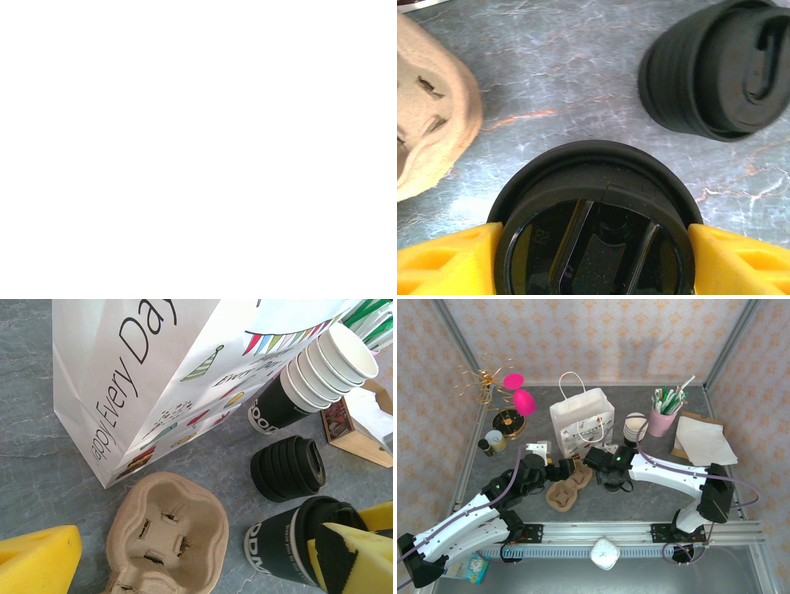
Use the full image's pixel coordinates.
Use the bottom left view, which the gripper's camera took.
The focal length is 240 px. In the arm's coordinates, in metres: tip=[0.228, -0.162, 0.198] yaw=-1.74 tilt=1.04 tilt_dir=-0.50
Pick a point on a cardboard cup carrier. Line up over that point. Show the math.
Cardboard cup carrier: pixel (169, 535)
Going straight down, the gripper lands at: (123, 557)
Offset right in the picture ≈ 0.054 m
Offset up in the picture ≈ 0.026 m
Picture right, in the arm's axes = (cos(yaw), sin(yaw)) = (cos(-1.74), sin(-1.74)) = (-0.168, -0.986)
Picture up, in the arm's axes = (-sin(yaw), cos(yaw)) = (0.986, -0.168)
Move = offset right · picture right + offset up · picture up = 0.054 · (-0.168, -0.986) + 0.026 · (0.986, -0.168) = (0.017, -0.058) m
Target = tip + move = (0.228, -0.162) + (0.017, -0.058) = (0.245, -0.220) m
Distance to move = √(0.017² + (-0.058)²) = 0.060 m
Lined up before the move (within 0.02 m)? 0.060 ≥ 0.02, so no
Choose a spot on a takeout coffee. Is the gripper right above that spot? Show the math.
Takeout coffee: pixel (276, 548)
Going straight down, the gripper lands at: (123, 557)
Offset right in the picture ≈ 0.149 m
Offset up in the picture ≈ 0.011 m
Picture right, in the arm's axes = (cos(yaw), sin(yaw)) = (cos(-1.74), sin(-1.74)) = (-0.168, -0.986)
Picture up, in the arm's axes = (-sin(yaw), cos(yaw)) = (0.986, -0.168)
Move = offset right · picture right + offset up · picture up = 0.149 · (-0.168, -0.986) + 0.011 · (0.986, -0.168) = (-0.014, -0.149) m
Target = tip + move = (0.228, -0.162) + (-0.014, -0.149) = (0.214, -0.311) m
Distance to move = √((-0.014)² + (-0.149)²) = 0.150 m
Lined up (within 0.02 m)? 0.150 ≥ 0.02, so no
